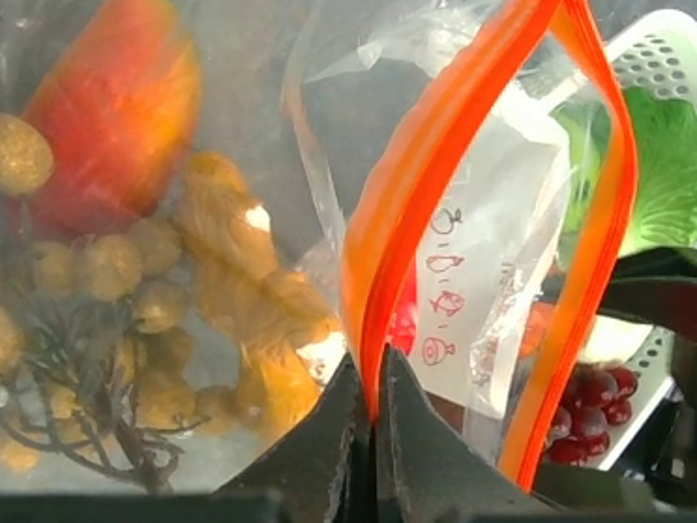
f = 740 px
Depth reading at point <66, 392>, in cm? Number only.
28.5
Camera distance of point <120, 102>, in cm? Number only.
29.1
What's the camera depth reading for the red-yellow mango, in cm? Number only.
29.0
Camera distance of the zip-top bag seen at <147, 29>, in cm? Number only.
31.1
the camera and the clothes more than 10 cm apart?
Not found.
